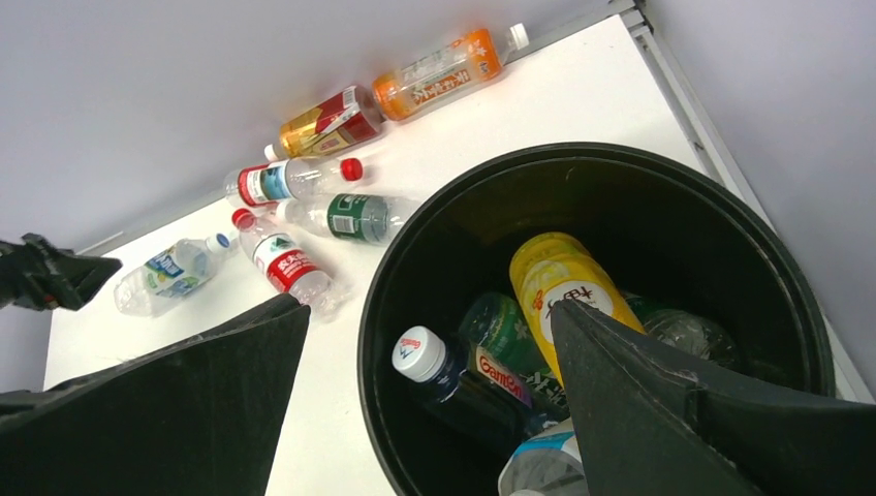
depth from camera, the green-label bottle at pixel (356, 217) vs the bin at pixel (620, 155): farther
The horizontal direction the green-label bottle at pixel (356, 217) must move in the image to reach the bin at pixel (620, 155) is right.
